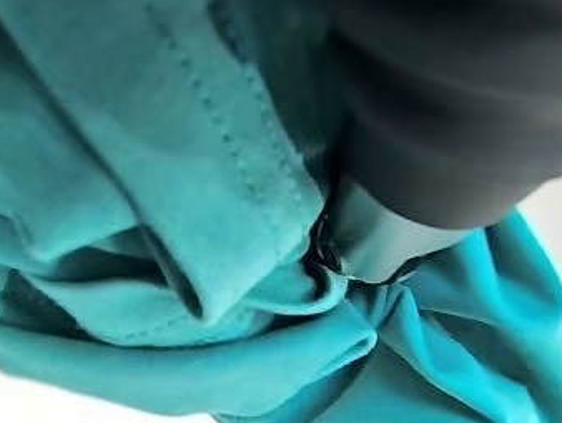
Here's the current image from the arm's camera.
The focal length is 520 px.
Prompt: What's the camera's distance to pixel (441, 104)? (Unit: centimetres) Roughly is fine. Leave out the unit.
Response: 8

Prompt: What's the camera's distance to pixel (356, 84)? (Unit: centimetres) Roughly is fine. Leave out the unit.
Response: 9

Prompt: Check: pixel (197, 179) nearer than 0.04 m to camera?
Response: no

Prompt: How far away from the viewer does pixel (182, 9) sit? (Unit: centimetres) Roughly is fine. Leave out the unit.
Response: 9

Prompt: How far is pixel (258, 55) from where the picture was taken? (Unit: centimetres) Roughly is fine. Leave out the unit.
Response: 9

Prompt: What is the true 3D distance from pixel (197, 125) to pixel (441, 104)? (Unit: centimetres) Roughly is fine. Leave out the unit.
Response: 4

